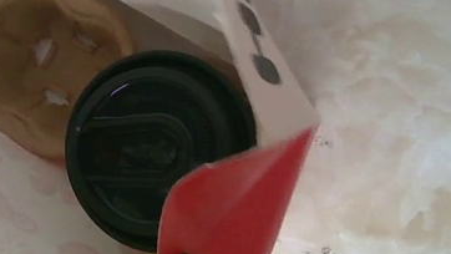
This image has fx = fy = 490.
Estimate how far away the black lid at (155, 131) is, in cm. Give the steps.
Physical span ≈ 8.1 cm
Edges: (84, 207), (214, 69)
Apparent span = √((214 - 84)² + (207 - 69)²) = 190 px
Distance from the camera = focal length × physical span / apparent span = 490 × 8.1 / 190 = 20.9 cm
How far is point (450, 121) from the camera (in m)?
0.290
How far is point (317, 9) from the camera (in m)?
0.313
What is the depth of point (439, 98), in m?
0.292
